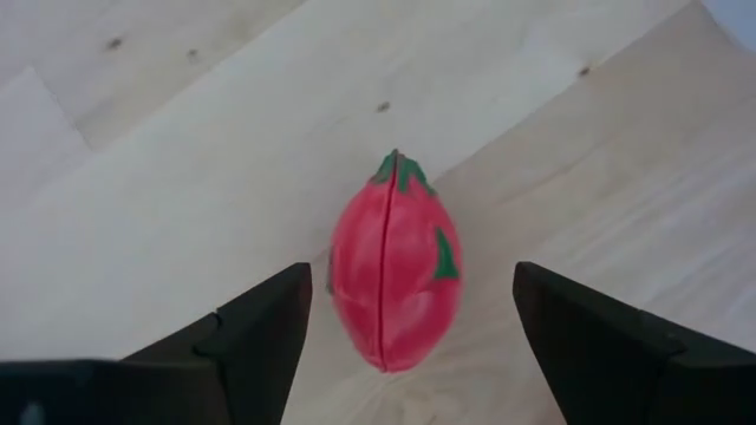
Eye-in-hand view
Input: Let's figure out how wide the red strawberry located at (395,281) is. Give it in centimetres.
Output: 4.4 cm
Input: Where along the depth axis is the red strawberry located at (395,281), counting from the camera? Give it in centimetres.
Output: 11.5 cm
